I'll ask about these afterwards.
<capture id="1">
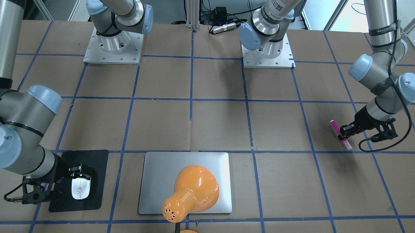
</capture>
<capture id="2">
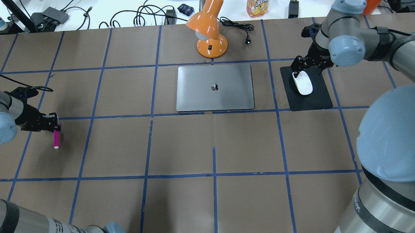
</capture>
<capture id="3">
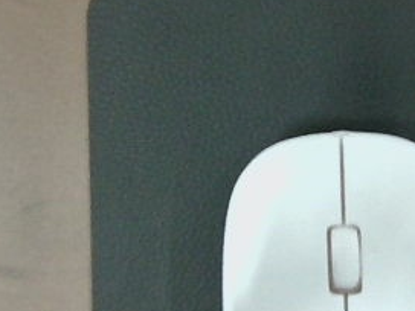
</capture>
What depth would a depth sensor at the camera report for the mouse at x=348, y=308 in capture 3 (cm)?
about 15.9 cm
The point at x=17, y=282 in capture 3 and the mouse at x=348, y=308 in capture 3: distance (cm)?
about 9.1 cm
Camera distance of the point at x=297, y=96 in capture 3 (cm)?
about 17.4 cm
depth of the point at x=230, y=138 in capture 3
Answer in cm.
about 17.9 cm
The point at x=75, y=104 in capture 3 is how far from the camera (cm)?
about 18.6 cm
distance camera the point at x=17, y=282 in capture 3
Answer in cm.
about 20.0 cm
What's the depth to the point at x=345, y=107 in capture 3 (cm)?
about 17.2 cm
